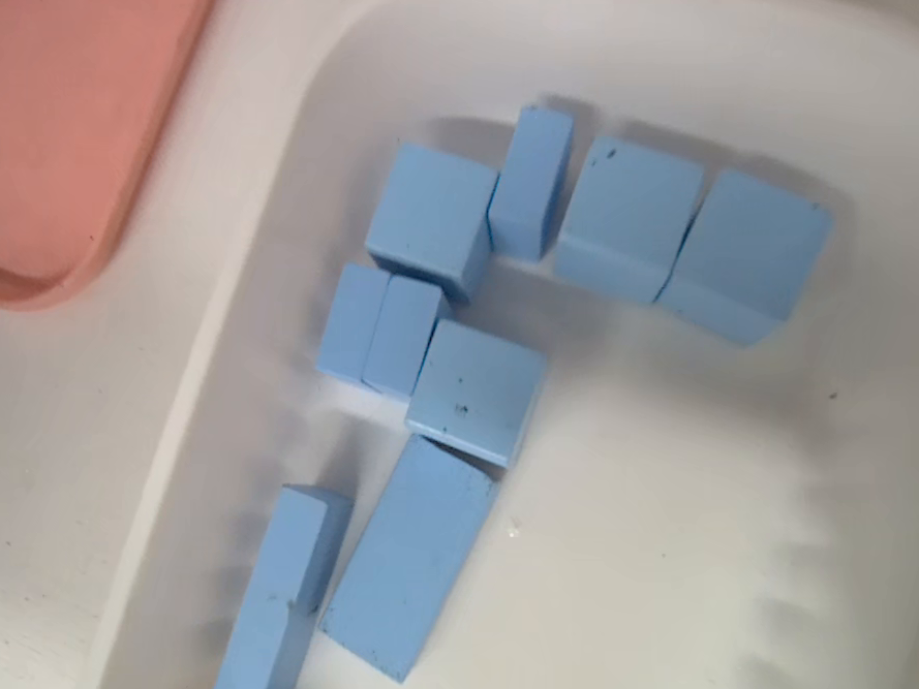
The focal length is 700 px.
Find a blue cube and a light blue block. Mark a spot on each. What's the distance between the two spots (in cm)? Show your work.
Blue cube: pixel (637, 190), depth ≈ 18.2 cm
Light blue block: pixel (430, 513), depth ≈ 19.9 cm
Gap across the image ≈ 9.7 cm
Depth gap = 19.9 - 18.2 = 1.7 cm
Distance = √(gap across the image² + depth gap²) = √(9.7² + 1.7²) = 9.8 cm
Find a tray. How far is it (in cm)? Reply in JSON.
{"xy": [699, 613], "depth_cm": 19.7}
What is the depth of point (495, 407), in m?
0.183
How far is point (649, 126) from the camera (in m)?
0.186
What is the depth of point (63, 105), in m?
0.252
